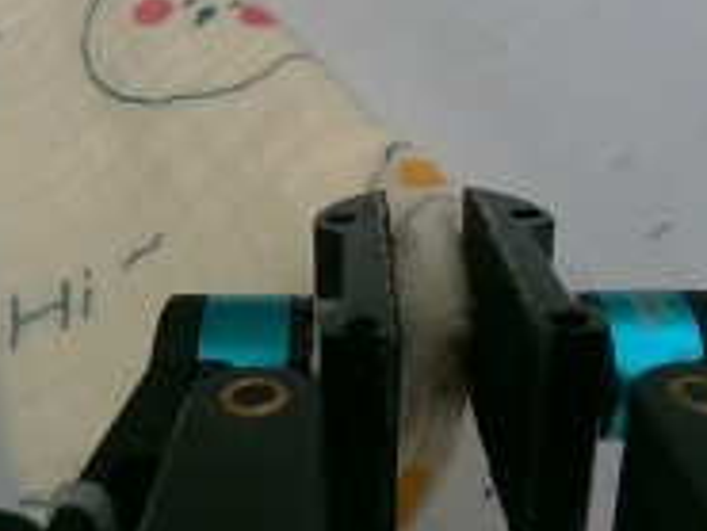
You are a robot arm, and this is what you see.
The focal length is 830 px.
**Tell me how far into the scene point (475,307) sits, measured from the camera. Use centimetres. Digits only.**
10

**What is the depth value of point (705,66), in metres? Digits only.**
0.15

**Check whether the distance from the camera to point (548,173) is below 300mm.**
Yes.

